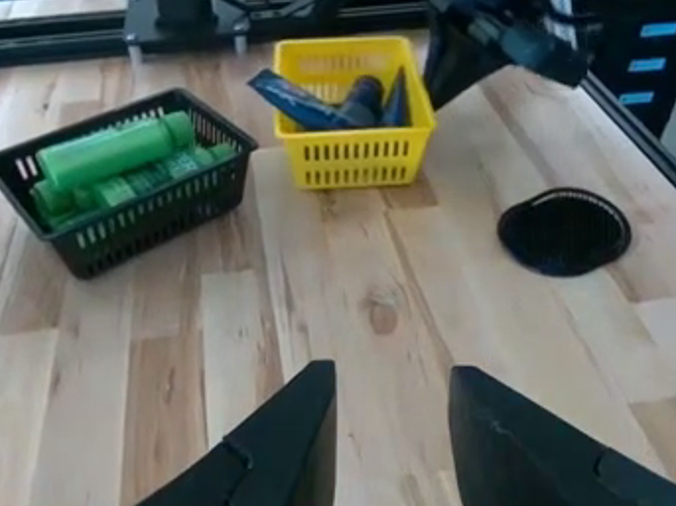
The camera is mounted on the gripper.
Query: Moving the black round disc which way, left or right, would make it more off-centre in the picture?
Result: right
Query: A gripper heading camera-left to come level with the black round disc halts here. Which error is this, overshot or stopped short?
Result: overshot
